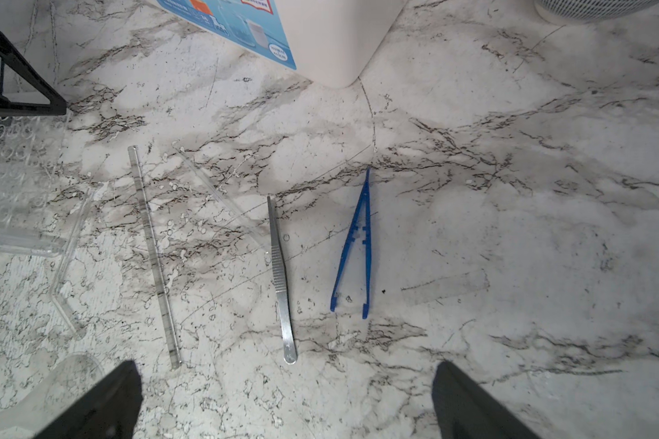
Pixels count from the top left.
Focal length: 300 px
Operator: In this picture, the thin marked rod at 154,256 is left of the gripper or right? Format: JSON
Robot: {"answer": "left"}
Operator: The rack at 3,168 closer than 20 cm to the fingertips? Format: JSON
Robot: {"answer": false}
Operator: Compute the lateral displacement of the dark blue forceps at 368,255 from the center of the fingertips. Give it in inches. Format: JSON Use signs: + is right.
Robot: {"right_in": 2.5}
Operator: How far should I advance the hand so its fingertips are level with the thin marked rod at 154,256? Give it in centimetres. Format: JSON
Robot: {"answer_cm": 15.9}
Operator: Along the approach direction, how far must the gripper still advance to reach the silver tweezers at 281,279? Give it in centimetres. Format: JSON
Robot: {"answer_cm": 12.3}
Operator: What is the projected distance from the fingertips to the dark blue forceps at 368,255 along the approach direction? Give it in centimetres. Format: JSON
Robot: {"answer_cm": 12.5}
